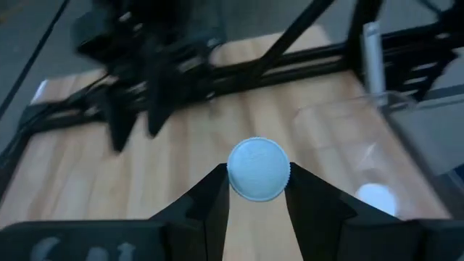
Quick check: width of the white cap at 258,163 in meters?
=> 0.024 metres
How far does the camera sit from the white cap at 258,163 in meters?
=> 0.091 metres
